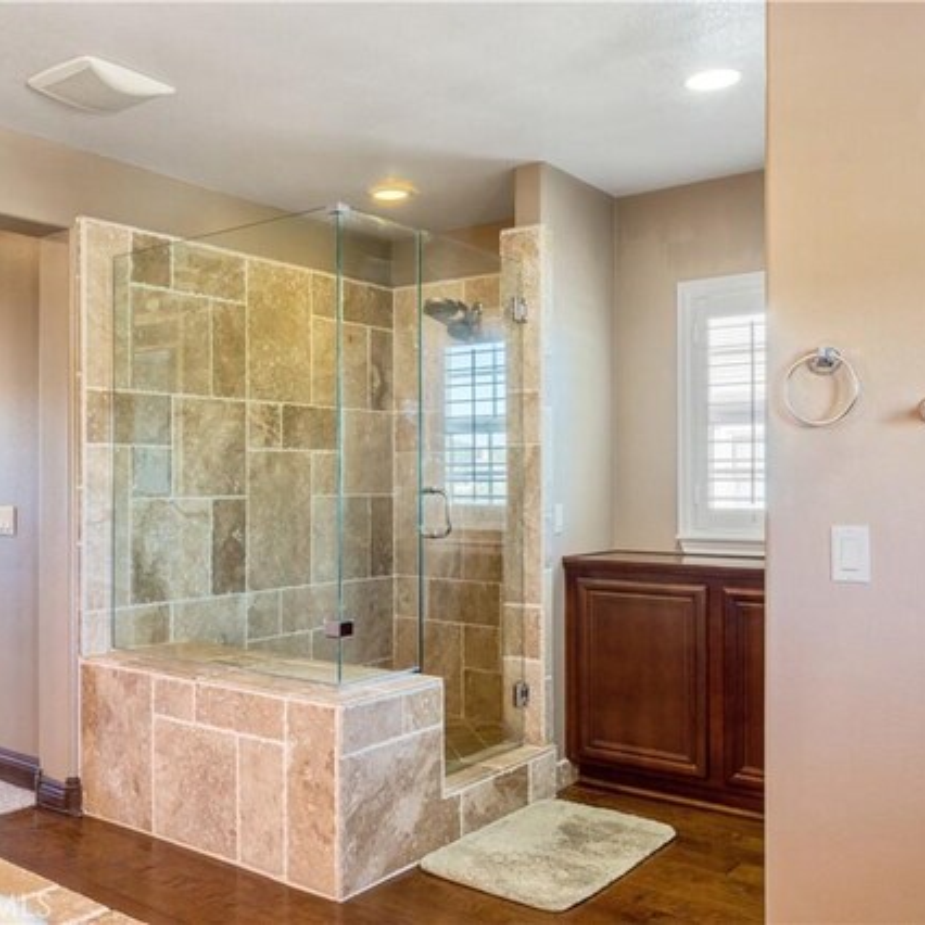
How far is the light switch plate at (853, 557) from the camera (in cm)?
198.0
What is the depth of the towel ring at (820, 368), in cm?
199.5
